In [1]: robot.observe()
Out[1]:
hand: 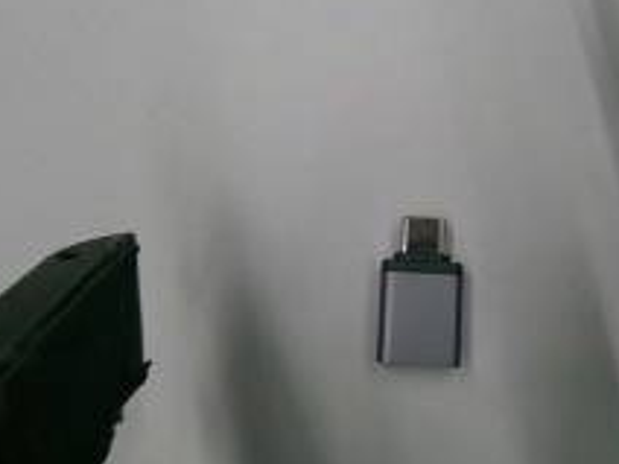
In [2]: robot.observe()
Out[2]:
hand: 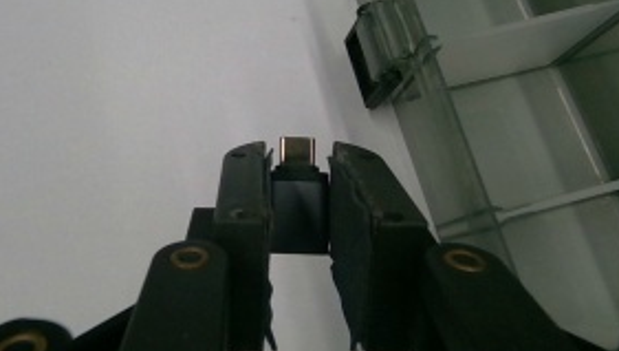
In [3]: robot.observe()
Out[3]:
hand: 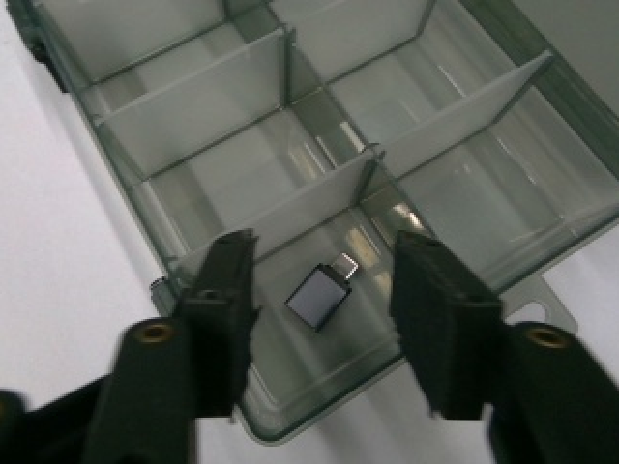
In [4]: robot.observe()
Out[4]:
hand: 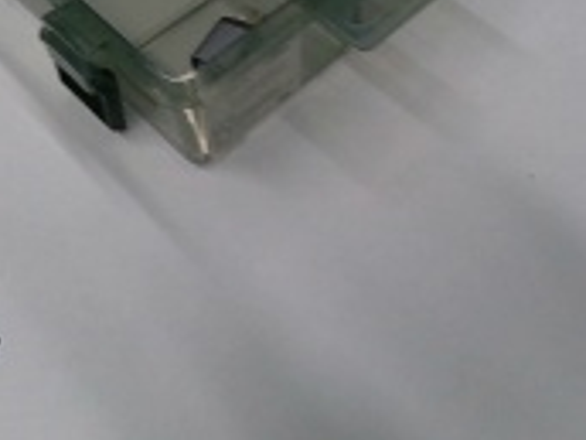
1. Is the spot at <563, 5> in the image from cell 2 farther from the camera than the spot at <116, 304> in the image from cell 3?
Yep
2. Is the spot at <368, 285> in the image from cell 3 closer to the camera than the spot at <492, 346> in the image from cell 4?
Yep
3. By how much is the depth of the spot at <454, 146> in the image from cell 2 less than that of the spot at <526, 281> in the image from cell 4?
0.060 metres
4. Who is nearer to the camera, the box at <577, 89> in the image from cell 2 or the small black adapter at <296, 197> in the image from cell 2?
The small black adapter
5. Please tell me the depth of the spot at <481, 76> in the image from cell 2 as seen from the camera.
0.173 metres
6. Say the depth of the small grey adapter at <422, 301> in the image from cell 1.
0.112 metres
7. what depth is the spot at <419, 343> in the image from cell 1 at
0.111 metres
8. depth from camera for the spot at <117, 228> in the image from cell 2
0.154 metres
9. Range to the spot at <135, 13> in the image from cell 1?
0.131 metres
